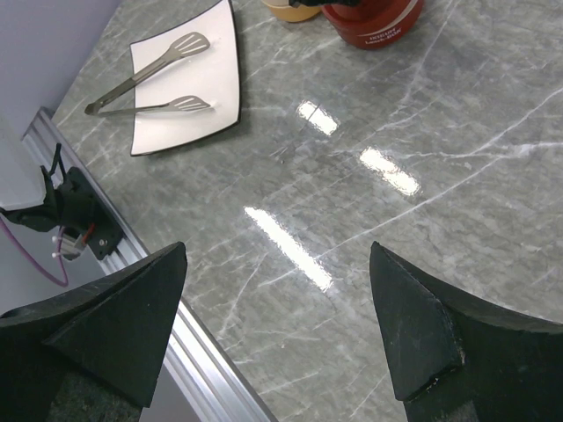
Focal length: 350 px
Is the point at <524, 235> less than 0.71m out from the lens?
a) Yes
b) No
a) Yes
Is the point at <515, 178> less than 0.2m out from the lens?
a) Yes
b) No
b) No
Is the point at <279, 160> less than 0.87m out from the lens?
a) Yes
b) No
a) Yes
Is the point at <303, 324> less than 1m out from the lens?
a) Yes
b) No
a) Yes
